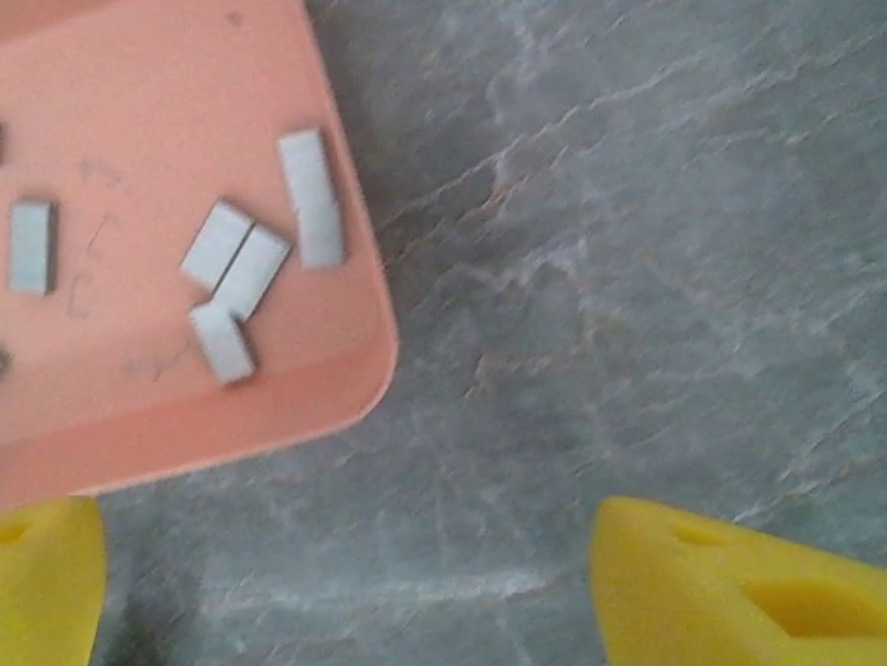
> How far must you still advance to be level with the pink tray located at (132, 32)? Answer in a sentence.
Measured along the approach axis, the fingertips are short of the pink tray located at (132, 32) by 14.6 cm.
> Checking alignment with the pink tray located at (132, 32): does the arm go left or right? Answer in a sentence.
The pink tray located at (132, 32) lies to the gripper's left.
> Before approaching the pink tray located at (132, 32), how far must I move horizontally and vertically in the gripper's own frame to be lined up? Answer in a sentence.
To center the pink tray located at (132, 32) on the tool axis, the gripper moves 6.1 cm to the left and 3.9 cm up.
